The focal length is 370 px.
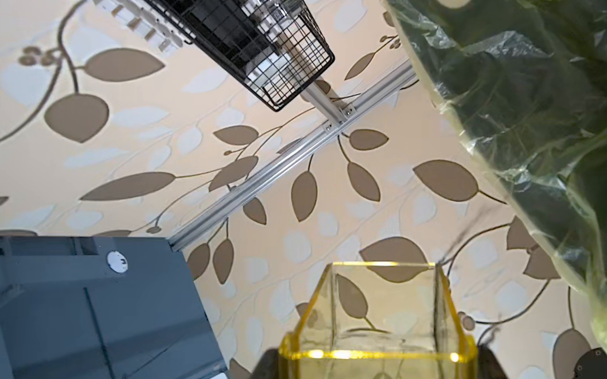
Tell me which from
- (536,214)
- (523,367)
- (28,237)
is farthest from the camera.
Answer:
(28,237)

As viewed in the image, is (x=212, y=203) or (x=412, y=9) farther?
(x=212, y=203)

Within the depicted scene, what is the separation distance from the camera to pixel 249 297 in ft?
3.330

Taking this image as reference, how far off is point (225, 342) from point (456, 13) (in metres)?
1.006

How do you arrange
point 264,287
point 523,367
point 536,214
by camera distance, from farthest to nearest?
point 264,287 > point 523,367 > point 536,214

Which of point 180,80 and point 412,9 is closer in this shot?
point 412,9

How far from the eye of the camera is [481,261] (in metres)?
0.758

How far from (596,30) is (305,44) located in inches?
11.04

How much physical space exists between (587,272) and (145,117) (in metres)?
0.633

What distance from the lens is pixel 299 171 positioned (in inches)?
38.17

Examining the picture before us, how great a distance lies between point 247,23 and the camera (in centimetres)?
32.6

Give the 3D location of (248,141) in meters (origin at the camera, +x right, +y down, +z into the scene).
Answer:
(-0.108, -0.100, 0.844)

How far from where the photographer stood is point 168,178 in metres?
0.830

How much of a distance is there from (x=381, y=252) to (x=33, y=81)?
66.2 centimetres

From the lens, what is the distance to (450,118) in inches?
7.11

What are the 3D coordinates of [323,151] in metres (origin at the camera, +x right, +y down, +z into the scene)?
(0.059, -0.090, 0.942)

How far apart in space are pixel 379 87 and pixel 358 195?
0.245 metres

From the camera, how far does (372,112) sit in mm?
888

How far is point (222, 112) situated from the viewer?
71.4 cm

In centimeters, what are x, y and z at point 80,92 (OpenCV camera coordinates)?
(-28.1, -12.0, 54.9)

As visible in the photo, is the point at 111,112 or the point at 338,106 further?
the point at 338,106

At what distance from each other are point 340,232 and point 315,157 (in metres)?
0.185

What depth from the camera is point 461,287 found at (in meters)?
0.776
